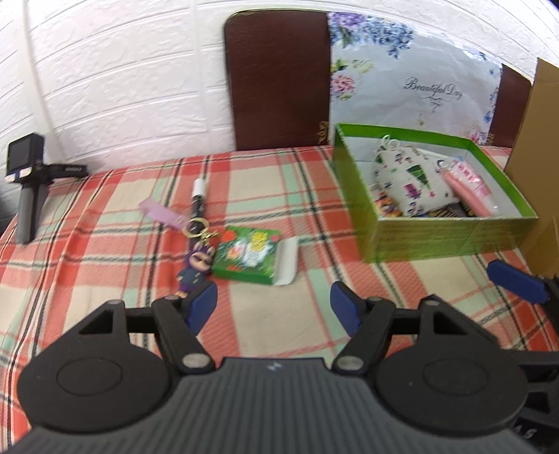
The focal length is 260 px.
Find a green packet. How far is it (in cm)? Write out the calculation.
Location: (249, 254)
Opposite edges: (217, 250), (296, 260)
Span in the image = √((296 − 217)² + (260 − 250)²) = 80 px
Actual span ≈ 7.9 cm
Distance from the camera = focal length × actual span / span in the image = 260 × 7.9 / 80 = 25.7 cm
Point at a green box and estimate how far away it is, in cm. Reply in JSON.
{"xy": [383, 238], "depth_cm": 23.3}
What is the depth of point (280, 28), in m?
0.314
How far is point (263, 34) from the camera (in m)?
0.319
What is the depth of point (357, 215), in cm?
27.8
